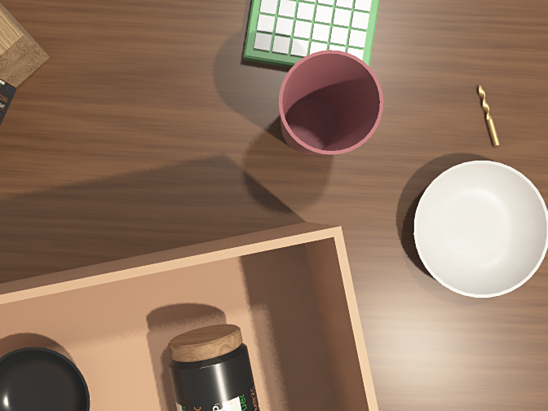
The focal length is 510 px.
In this picture, how far from the camera is the cup @ (329, 103)?
534mm
is the spot at pixel (404, 72) further away than 300mm from cam
Yes
Quick one: the jar @ (212, 370) nearer the lens than the bowl @ (482, 228)?
Yes
Please estimate how far the cup @ (329, 103) lies from the bowl @ (482, 228).
206mm
Measure the straight-line distance from the spot at pixel (436, 353) to the jar @ (212, 370).
246mm
How far does the spot at pixel (545, 215) lie from the point of view of this shot?
535mm
